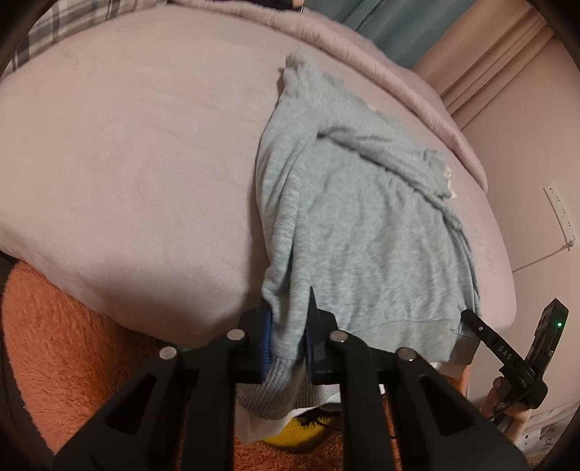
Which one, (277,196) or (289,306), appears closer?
(289,306)

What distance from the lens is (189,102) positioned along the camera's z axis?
16.6cm

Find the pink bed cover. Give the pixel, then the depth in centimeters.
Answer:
[138,152], 12.2 centimeters

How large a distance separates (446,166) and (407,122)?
27.0cm

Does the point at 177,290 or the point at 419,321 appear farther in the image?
the point at 419,321

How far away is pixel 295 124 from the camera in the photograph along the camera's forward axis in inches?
7.64

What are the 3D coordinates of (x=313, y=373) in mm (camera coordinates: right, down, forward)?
(8, 46, 66)

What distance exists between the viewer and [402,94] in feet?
1.884

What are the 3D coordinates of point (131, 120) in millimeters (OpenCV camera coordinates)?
(-131, -96, 129)

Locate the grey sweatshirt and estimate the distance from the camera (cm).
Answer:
[366,232], 18.3 cm

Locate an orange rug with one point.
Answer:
[65,348]

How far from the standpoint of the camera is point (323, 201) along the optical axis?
0.172 m

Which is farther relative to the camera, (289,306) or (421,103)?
(421,103)

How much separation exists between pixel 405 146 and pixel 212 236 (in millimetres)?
304

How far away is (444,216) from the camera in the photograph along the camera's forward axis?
28.8 cm

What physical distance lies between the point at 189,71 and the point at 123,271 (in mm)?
240

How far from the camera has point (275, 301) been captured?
104 mm

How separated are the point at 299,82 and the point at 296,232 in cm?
21.6

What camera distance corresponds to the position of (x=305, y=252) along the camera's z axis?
12.0 cm

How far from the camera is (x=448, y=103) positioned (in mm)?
1122
